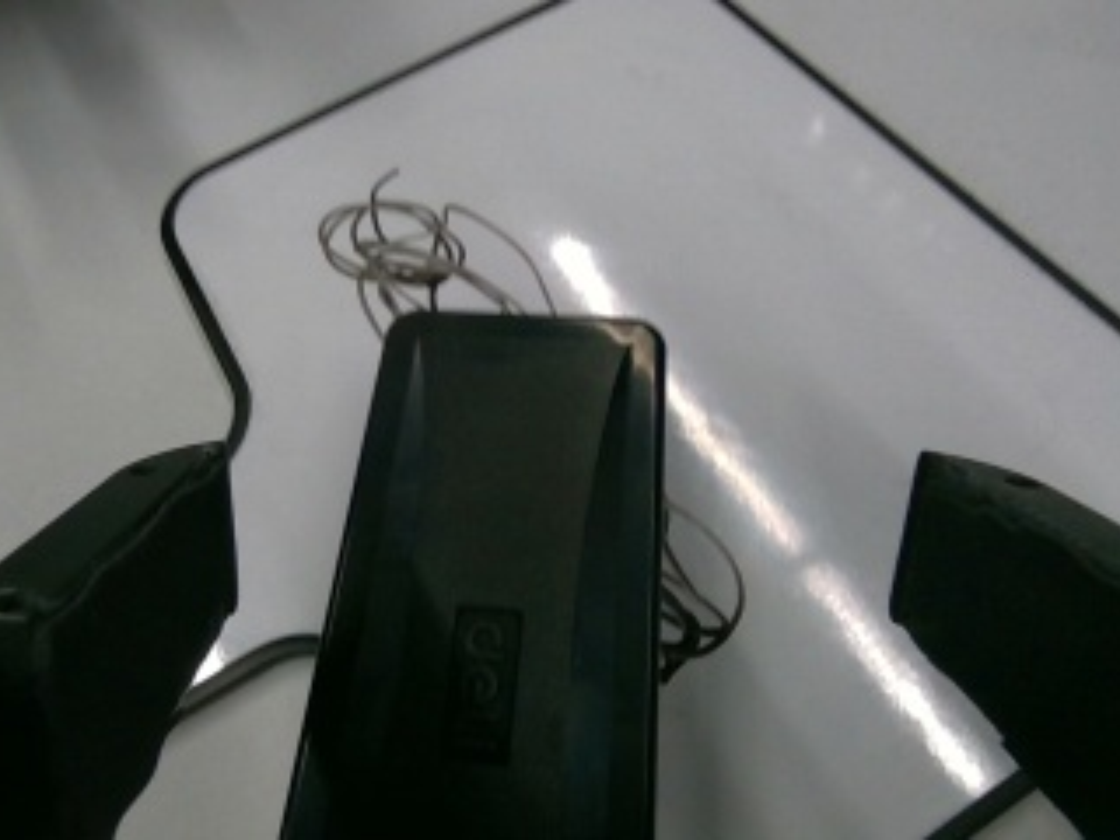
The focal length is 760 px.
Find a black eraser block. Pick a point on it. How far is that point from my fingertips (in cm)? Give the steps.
Where the fingertips would meet: at (545, 464), depth ≈ 11.2 cm
Black eraser block: at (488, 575), depth ≈ 11.3 cm
Ahead = object depth - fingertip depth = 11.3 - 11.2 = 0.1 cm
Right of the fingertips ≈ -0.8 cm
Down from the fingertips ≈ 1.7 cm
Straight-line distance = √(ahead² + right² + down²) = √(0.1² + (-0.8)² + 1.7²) = 1.9 cm
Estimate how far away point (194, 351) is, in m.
0.176
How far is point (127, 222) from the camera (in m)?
0.198
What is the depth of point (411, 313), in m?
0.136
